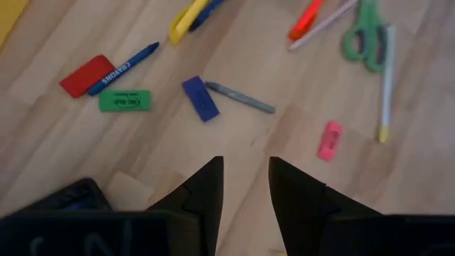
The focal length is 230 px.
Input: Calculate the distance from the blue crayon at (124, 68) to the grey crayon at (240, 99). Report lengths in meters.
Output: 0.128m.
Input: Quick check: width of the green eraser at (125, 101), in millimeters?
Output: 21mm.
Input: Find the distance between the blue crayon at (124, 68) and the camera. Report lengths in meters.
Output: 0.232m.
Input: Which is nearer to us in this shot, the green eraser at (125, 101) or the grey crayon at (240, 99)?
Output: The green eraser.
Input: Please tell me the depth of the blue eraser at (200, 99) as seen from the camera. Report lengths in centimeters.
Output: 25.2cm.
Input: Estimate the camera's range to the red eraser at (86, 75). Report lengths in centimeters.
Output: 22.3cm.
